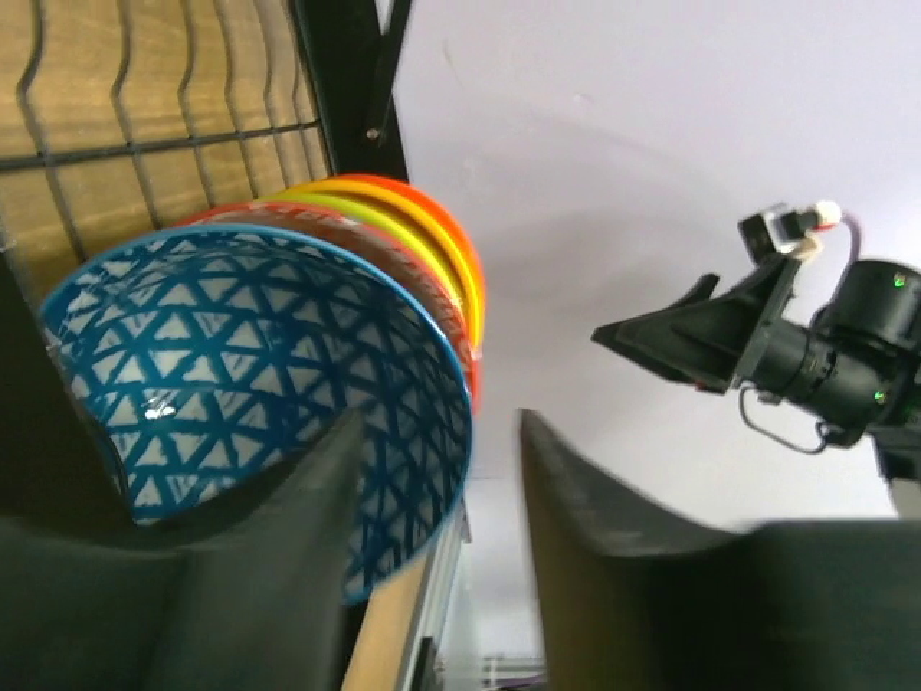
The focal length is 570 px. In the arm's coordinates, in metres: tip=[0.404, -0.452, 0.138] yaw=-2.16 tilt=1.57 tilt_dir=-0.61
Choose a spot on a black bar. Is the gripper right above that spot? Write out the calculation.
Black bar: at (43, 159)
Going straight down, the gripper lands at: (440, 423)
Gap right in the image ≈ -0.057 m
Gap up in the image ≈ 0.073 m
Image right, in the arm's axes = (cos(yaw), sin(yaw)) = (cos(-2.16), sin(-2.16)) = (-0.556, -0.831)
Image up, in the arm's axes = (-sin(yaw), cos(yaw)) = (0.831, -0.556)
Move = gap right * image right + gap up * image up = -0.057 * (-0.556, -0.831) + 0.073 * (0.831, -0.556) = (0.092, 0.007) m
Goal = tip + move = (0.404, -0.452) + (0.092, 0.007) = (0.496, -0.445) m
Length of the move = sqrt(0.092^2 + 0.007^2) = 0.092 m
Lined up (within 0.02 m)? 0.092 >= 0.02, so no
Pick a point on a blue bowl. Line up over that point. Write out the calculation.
Blue bowl: at (212, 341)
Going straight down, the gripper lands at: (440, 423)
Gap right in the image ≈ -0.009 m
Gap up in the image ≈ 0.033 m
Image right, in the arm's axes = (cos(yaw), sin(yaw)) = (cos(-2.16), sin(-2.16)) = (-0.556, -0.831)
Image up, in the arm's axes = (-sin(yaw), cos(yaw)) = (0.831, -0.556)
Move = gap right * image right + gap up * image up = -0.009 * (-0.556, -0.831) + 0.033 * (0.831, -0.556) = (0.032, -0.011) m
Goal = tip + move = (0.404, -0.452) + (0.032, -0.011) = (0.436, -0.463) m
Length of the move = sqrt(0.032^2 + (-0.011)^2) = 0.034 m
Lined up to begin with (within 0.02 m)? 0.034 >= 0.02, so no
